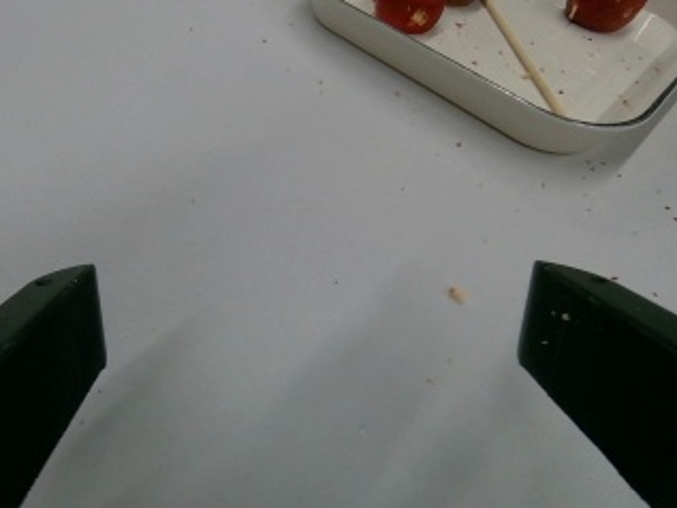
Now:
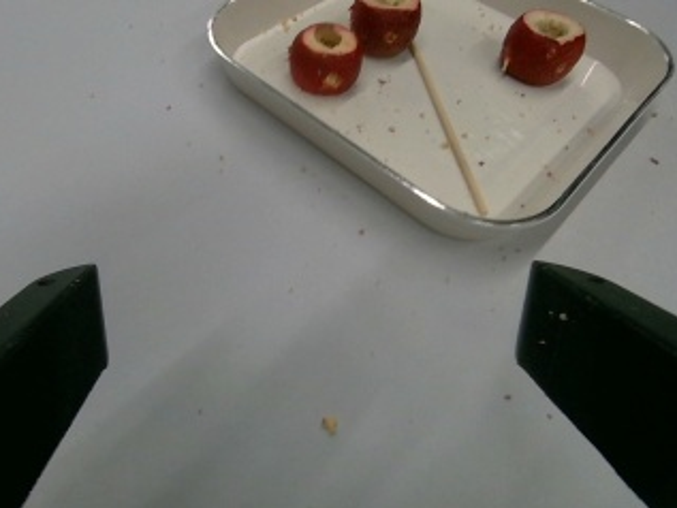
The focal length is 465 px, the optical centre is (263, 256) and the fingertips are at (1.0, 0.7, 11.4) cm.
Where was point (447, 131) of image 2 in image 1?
[525, 65]
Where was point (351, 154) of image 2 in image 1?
[449, 72]
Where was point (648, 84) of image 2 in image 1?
out of view
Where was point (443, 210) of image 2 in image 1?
[544, 113]
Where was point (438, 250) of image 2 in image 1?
[531, 161]
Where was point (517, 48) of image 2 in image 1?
out of view
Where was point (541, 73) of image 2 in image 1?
[608, 18]
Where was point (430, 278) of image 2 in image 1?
[527, 183]
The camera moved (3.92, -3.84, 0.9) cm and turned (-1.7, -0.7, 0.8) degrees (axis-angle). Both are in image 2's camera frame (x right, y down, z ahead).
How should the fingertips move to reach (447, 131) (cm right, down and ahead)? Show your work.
Match in image 1: (525, 65)
Lens distortion: small
Without the rotation = (525, 65) rotated by (1.7, 0.7, -0.8) degrees = (533, 43)
Parallax in y = 43 - 131 = -88 px
Pixels from centre = 43 - 256 = -213 px
Depth = (focal length * move down - pixels from centre * move ahead) / parallax = (465 * (-3.84) - (-213) * 0.9) / (-88) = (-1785.6 - (-191.7)) / (-88) = -1593.9 / (-88) = 18.1 cm
Right of the camera = (x - centre x) * depth / focal length = (447 - 263) * 18.1 / 465 = 7.2 cm
Down from the camera = (y - centre y) * depth / focal length = (131 - 256) * 18.1 / 465 = -4.9 cm
Offset = (right, down, depth) - fingertips = (7.2, -4.9, 18.1) - (1.0, 0.7, 11.4) = (6.2, -5.6, 6.7) cm
Would closing now pinch that exact spot? no
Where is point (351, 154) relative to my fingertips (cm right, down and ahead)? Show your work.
Match in image 1: (449, 72)
Lens distortion: small
Without the rotation = (449, 72) rotated by (1.7, 0.7, -0.8) degrees = (455, 52)
Parallax in x = 455 - 351 = 104 px
Pixels from centre = 455 - 263 = 192 px
Depth = (focal length * move right - pixels from centre * move ahead) / parallax = (465 * 3.92 - 192 * 0.9) / 104 = (1822.8 - 172.8) / 104 = 1650 / 104 = 15.9 cm
Right of the camera = (x - centre x) * depth / focal length = (351 - 263) * 15.9 / 465 = 3.0 cm
Down from the camera = (y - centre y) * depth / focal length = (154 - 256) * 15.9 / 465 = -3.5 cm
Offset = (right, down, depth) - fingertips = (3.0, -3.5, 15.9) - (1.0, 0.7, 11.4) = (2.0, -4.2, 4.5) cm
Would closing now pinch that exact spot? no
